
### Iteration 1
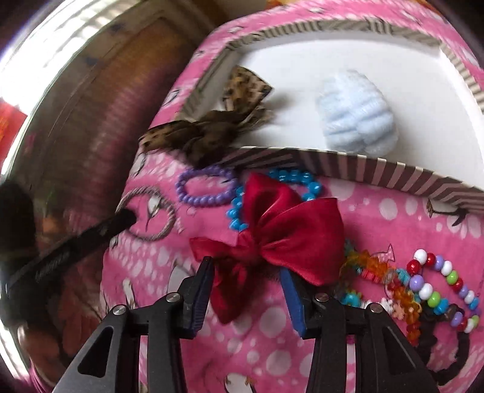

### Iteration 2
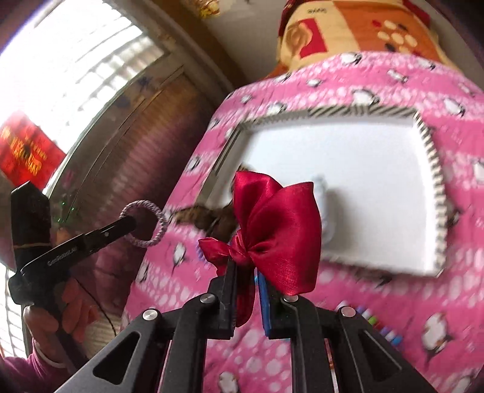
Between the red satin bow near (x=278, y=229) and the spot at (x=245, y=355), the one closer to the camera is the red satin bow near (x=278, y=229).
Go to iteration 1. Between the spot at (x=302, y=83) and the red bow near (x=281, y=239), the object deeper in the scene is the spot at (x=302, y=83).
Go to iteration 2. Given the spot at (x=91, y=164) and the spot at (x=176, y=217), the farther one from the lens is the spot at (x=91, y=164).
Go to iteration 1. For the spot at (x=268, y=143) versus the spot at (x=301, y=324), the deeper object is the spot at (x=268, y=143).
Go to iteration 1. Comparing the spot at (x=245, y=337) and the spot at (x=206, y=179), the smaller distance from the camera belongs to the spot at (x=245, y=337).
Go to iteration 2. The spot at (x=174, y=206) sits 39 cm from the camera.
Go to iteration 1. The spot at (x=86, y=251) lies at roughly 10 cm from the camera.
